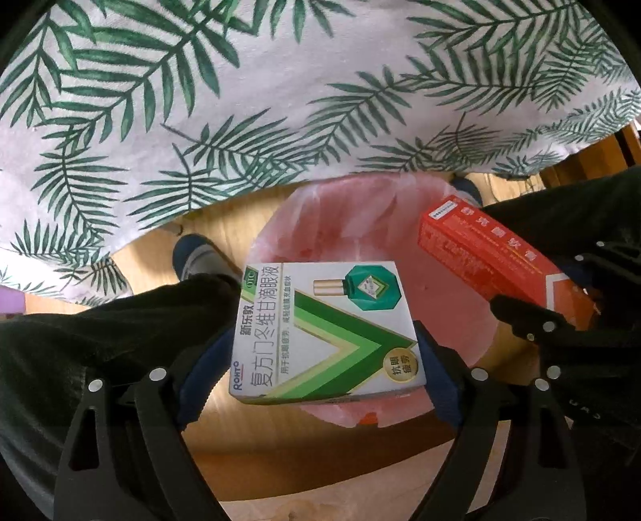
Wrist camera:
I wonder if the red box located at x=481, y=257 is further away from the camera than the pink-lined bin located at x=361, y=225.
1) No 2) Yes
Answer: 1
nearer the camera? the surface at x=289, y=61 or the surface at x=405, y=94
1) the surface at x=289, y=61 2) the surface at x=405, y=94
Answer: 1
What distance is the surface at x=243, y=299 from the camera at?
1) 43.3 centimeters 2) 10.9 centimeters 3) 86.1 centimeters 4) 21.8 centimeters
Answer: 2
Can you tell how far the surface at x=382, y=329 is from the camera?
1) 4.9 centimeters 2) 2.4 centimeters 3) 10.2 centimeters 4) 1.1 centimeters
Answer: 3
